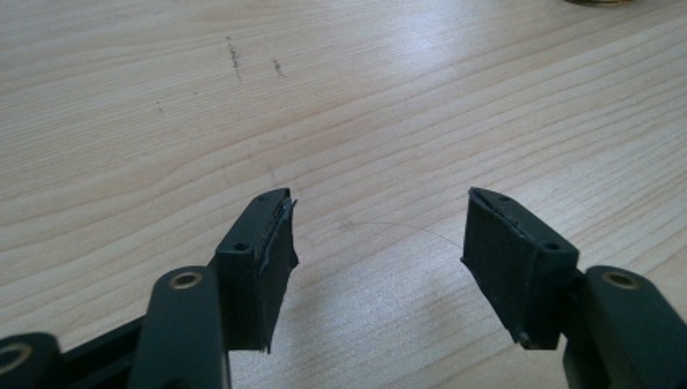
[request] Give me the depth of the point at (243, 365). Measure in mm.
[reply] 115 millimeters
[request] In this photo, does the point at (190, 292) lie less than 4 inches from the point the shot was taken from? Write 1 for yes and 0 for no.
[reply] 1
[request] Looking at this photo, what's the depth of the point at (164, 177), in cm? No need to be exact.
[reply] 16 centimeters
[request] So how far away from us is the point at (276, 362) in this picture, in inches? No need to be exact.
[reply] 5 inches
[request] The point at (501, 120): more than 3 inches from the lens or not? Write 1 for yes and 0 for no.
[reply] 1
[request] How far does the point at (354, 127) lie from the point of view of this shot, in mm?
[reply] 166 millimeters
